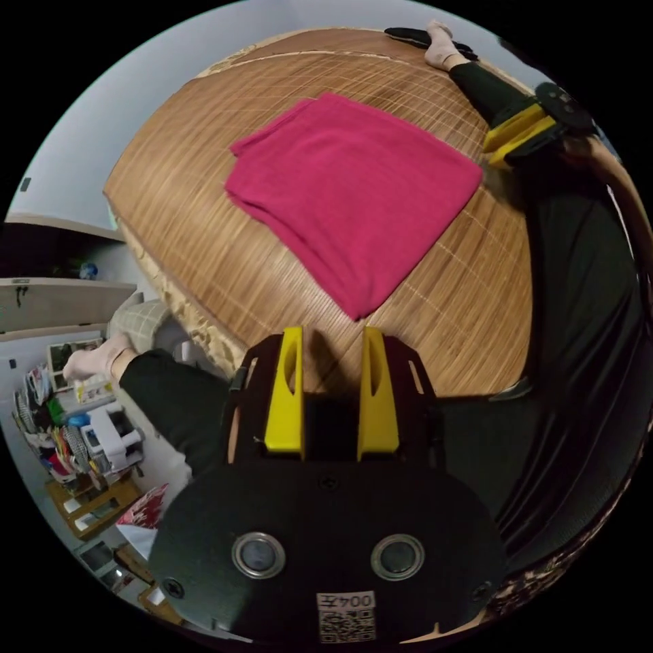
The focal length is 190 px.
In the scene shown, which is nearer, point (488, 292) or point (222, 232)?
point (488, 292)

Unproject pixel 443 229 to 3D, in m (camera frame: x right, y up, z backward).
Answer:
(0.158, 0.142, -0.215)

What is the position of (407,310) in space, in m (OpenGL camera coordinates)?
(0.103, 0.030, -0.239)

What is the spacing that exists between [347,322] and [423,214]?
0.185m

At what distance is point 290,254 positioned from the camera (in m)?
0.257

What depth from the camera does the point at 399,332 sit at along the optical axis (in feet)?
0.796

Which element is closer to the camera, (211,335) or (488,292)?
(488,292)

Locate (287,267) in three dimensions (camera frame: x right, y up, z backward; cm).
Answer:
(-5.8, 9.2, -25.9)

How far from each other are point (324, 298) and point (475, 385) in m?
0.264

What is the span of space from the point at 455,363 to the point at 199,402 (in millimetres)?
396

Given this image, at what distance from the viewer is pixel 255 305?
10.58 inches

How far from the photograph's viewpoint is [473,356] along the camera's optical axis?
0.760 ft

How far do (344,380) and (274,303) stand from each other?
0.146 meters

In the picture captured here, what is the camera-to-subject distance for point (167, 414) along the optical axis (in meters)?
0.240

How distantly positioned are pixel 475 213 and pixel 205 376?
53.6 cm

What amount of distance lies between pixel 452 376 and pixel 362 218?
25.2cm

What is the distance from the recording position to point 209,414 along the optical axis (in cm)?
24.3

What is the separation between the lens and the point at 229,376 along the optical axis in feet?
1.000

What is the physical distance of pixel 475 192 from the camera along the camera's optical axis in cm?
20.1

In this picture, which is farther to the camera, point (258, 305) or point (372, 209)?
point (258, 305)

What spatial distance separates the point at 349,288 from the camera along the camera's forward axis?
0.238m
